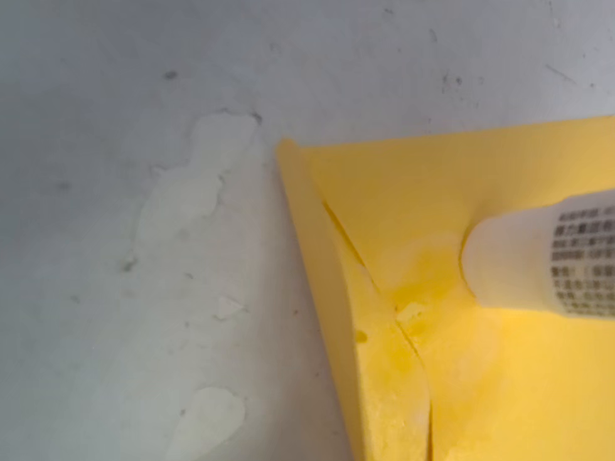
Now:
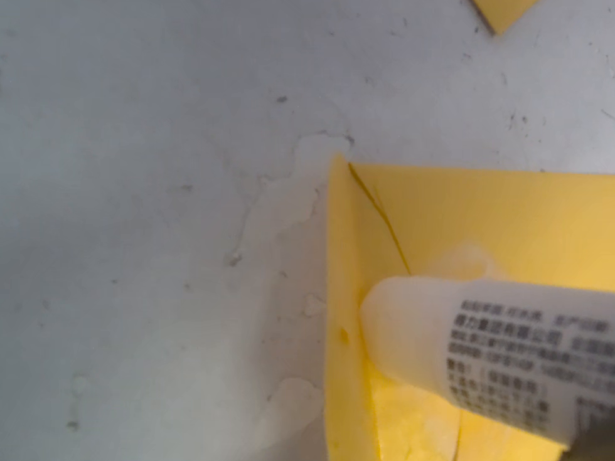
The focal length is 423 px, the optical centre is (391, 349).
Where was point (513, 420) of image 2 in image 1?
moved
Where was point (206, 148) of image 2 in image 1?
[82, 138]
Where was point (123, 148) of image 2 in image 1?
out of view
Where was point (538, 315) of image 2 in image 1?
moved
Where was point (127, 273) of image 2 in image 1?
[0, 290]
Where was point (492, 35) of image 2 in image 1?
out of view
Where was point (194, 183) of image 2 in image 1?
[71, 180]
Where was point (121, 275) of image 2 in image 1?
out of view
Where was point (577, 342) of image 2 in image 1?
moved
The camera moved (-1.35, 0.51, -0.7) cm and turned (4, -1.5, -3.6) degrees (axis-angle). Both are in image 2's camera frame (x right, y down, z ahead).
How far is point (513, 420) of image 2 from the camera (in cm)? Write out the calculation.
Same point in image 1: it moved, so can't triangulate
Depth ≈ 7.2 cm
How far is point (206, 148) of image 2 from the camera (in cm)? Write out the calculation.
Same point in image 1: (82, 138)
Lens distortion: small, but non-square pixels can throw off triangulation
Depth ≈ 8.8 cm
